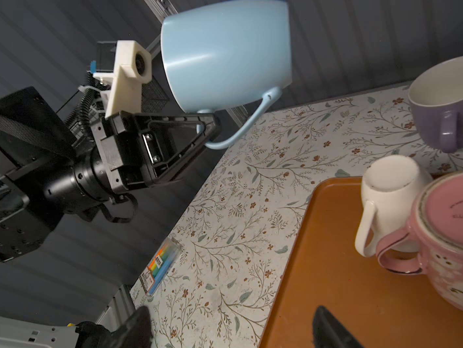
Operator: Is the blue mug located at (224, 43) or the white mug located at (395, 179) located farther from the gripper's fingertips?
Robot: the white mug
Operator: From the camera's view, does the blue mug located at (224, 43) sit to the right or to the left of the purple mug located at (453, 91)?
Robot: left
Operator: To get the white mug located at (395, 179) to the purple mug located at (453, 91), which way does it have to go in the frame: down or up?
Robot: up
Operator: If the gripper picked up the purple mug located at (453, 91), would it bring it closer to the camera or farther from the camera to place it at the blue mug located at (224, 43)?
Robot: closer
